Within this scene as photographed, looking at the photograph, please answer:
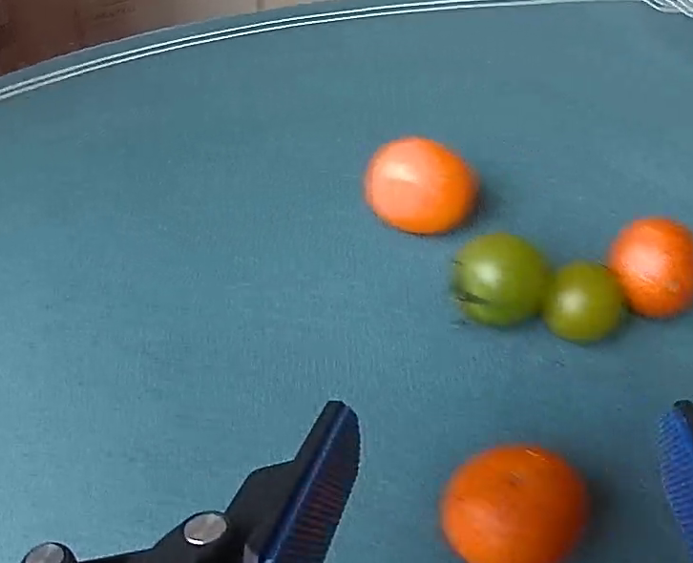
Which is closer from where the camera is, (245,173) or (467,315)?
(467,315)

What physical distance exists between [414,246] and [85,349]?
138 millimetres

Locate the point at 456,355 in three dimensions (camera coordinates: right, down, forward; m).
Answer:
(0.038, 0.026, 0.204)

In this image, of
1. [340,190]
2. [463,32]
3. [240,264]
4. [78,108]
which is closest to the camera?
[240,264]

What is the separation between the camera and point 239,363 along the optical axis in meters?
0.20

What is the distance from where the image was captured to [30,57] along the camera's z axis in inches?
46.52

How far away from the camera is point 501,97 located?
0.31 metres

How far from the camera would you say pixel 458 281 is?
0.652 feet

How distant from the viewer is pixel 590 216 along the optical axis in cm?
24.8

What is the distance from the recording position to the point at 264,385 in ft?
0.65

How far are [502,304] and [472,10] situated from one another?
0.961ft

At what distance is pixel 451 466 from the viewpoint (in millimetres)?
178

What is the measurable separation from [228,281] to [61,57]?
0.28 m

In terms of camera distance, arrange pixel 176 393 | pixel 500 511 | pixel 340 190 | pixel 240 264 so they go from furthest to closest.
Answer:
pixel 340 190 → pixel 240 264 → pixel 176 393 → pixel 500 511

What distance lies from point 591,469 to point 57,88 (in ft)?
1.23

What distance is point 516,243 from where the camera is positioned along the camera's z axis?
7.82 inches

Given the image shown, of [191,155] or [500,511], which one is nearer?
[500,511]

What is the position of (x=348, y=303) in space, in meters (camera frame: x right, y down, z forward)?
(0.001, 0.008, 0.221)

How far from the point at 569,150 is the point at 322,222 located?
134 millimetres

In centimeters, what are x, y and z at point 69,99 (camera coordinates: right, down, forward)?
(-18.2, -10.8, 33.1)

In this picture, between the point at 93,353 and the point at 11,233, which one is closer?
the point at 93,353

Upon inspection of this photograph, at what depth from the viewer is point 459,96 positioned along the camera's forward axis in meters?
0.32

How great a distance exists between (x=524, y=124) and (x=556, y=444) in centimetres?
18.3
